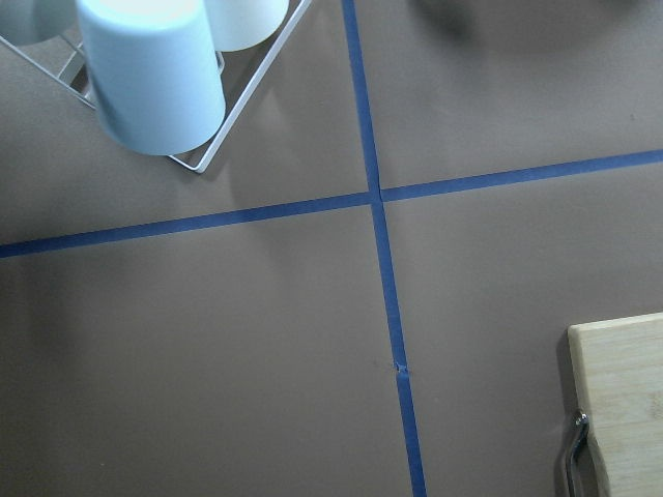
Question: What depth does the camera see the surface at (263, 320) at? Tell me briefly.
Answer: The camera is 365 mm from the surface at (263, 320).

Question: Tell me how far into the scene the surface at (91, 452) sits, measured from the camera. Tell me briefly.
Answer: About 362 mm from the camera.

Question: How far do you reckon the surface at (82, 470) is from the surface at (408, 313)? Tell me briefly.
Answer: ~273 mm

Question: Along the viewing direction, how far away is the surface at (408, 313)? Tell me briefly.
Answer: It's roughly 363 mm from the lens.

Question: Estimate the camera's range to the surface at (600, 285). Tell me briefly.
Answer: Close to 361 mm.

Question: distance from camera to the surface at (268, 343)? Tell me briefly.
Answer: 364 mm from the camera.

